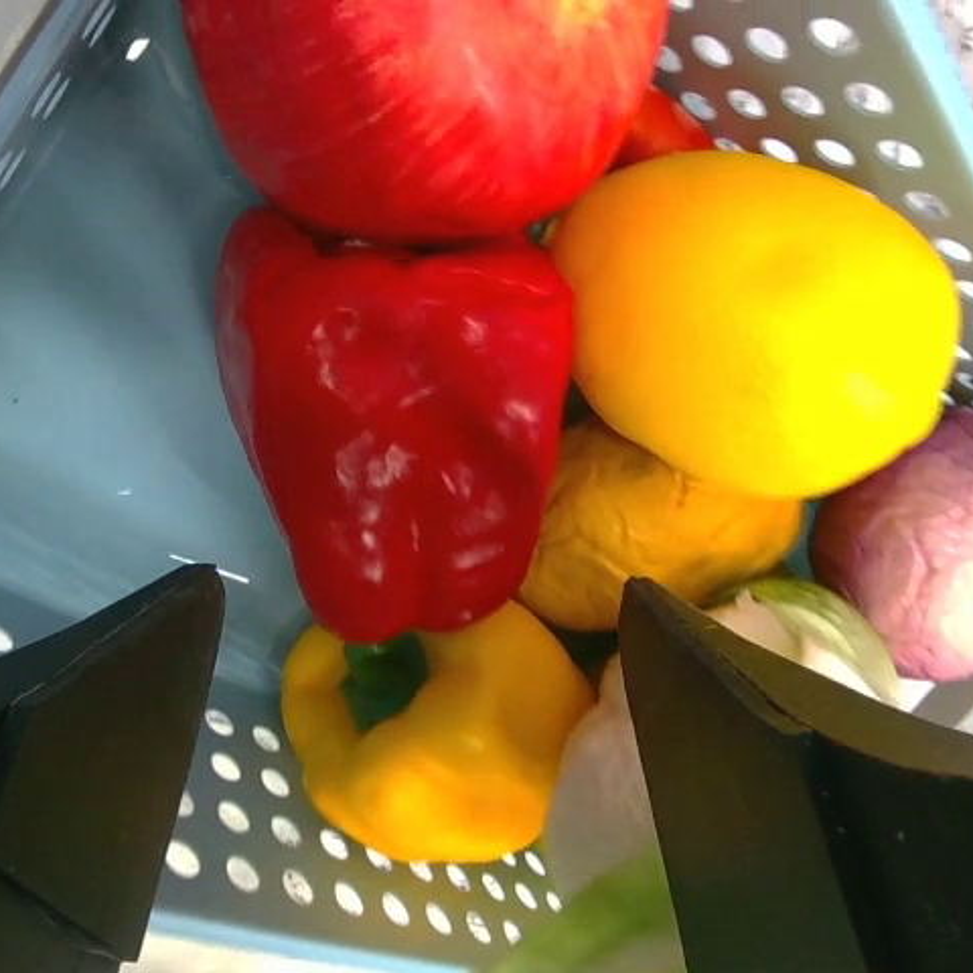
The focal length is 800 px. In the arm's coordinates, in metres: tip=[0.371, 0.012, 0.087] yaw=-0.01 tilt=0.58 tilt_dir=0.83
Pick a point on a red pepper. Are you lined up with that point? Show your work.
Red pepper: at (394, 380)
Going straight down, the gripper lands at: (397, 573)
Gap right in the picture ~ 0.001 m
Gap up in the picture ~ 0.040 m
Picture right, in the arm's axes = (cos(yaw), sin(yaw)) = (cos(-0.01), sin(-0.01)) = (1.000, -0.010)
Picture up, in the arm's axes = (-sin(yaw), cos(yaw)) = (0.010, 1.000)
Move = gap right * picture right + gap up * picture up = 0.001 * (1.000, -0.010) + 0.040 * (0.010, 1.000) = (0.001, 0.040) m
New position = tip + move = (0.371, 0.012) + (0.001, 0.040) = (0.372, 0.052) m
Distance to move = sqrt(0.001**2 + 0.040**2) = 0.040 m
Lined up (within 0.02 m)? 0.040 >= 0.02, so no
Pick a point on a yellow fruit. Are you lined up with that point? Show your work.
Yellow fruit: at (769, 319)
Going straight down, the gripper lands at: (397, 573)
Gap right in the picture ~ 0.066 m
Gap up in the picture ~ 0.048 m
Picture right, in the arm's axes = (cos(yaw), sin(yaw)) = (cos(-0.01), sin(-0.01)) = (1.000, -0.010)
Picture up, in the arm's axes = (-sin(yaw), cos(yaw)) = (0.010, 1.000)
Move = gap right * picture right + gap up * picture up = 0.066 * (1.000, -0.010) + 0.048 * (0.010, 1.000) = (0.066, 0.047) m
New position = tip + move = (0.371, 0.012) + (0.066, 0.047) = (0.437, 0.059) m
Distance to move = sqrt(0.066**2 + 0.047**2) = 0.081 m
Lined up (within 0.02 m)? 0.081 >= 0.02, so no
